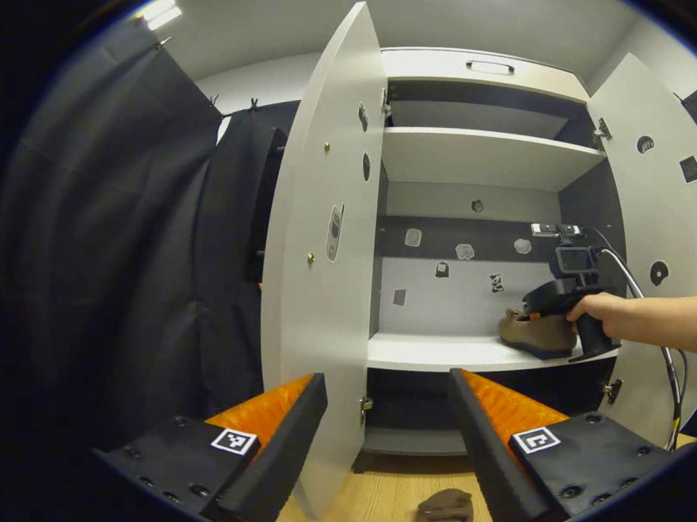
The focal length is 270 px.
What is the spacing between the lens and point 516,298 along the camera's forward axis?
57.9 cm

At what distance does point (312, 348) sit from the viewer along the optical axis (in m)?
0.180

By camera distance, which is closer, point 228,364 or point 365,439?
point 365,439

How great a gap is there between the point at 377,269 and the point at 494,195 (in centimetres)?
38.7

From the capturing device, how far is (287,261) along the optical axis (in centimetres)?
14.6

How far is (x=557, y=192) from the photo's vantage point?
1.791ft

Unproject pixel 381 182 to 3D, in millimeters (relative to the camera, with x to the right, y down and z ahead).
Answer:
(71, -202, 568)

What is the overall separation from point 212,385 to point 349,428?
79.6 centimetres

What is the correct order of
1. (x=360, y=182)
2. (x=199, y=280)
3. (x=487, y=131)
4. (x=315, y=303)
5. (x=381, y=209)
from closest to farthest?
(x=315, y=303)
(x=360, y=182)
(x=487, y=131)
(x=381, y=209)
(x=199, y=280)

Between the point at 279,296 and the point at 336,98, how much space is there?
18.7 cm

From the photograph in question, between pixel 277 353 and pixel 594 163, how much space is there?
2.204 feet

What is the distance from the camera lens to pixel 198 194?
0.863 metres

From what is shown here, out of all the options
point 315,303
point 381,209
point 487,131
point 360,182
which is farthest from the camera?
point 381,209

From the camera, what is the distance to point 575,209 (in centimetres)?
46.7

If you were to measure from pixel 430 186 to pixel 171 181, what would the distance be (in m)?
0.858

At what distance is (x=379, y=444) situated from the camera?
0.361 m

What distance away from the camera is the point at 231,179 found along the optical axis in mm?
958

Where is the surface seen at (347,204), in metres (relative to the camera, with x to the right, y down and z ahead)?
(-0.002, -0.062, 0.249)

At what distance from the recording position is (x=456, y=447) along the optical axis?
32.7 cm

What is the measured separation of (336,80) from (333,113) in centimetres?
4.1

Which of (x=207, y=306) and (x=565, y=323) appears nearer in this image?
(x=565, y=323)

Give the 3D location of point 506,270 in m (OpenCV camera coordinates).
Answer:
(0.402, 0.030, 0.591)

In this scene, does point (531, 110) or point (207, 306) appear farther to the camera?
point (207, 306)
